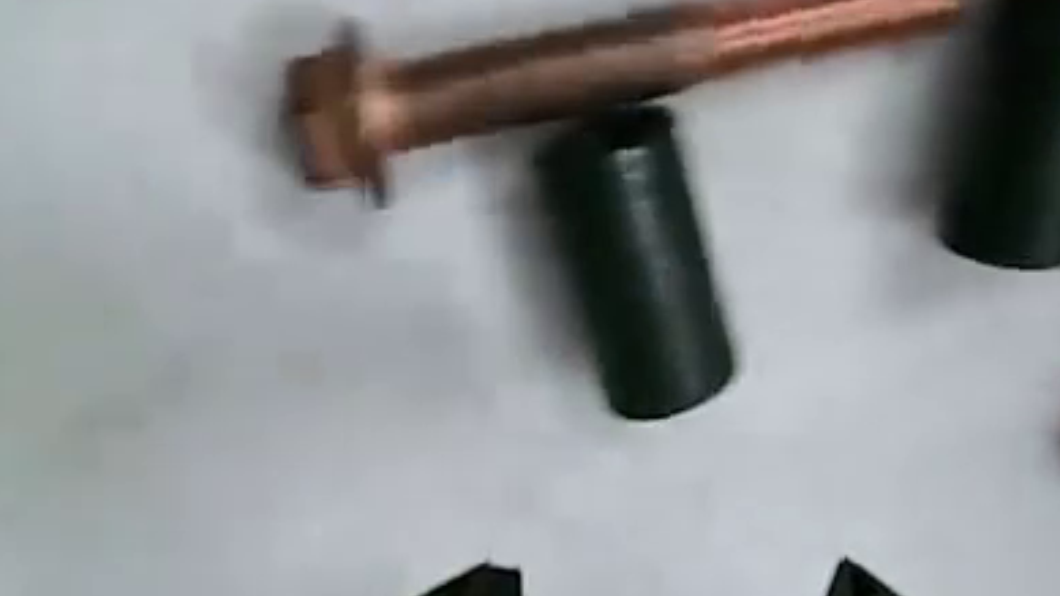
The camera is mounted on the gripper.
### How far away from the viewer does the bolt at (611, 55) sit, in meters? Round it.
0.13 meters

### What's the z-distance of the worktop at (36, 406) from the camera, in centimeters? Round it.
17 centimeters

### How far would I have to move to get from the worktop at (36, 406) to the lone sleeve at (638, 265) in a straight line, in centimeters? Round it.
9 centimeters

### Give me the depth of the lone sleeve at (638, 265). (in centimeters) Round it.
14 centimeters

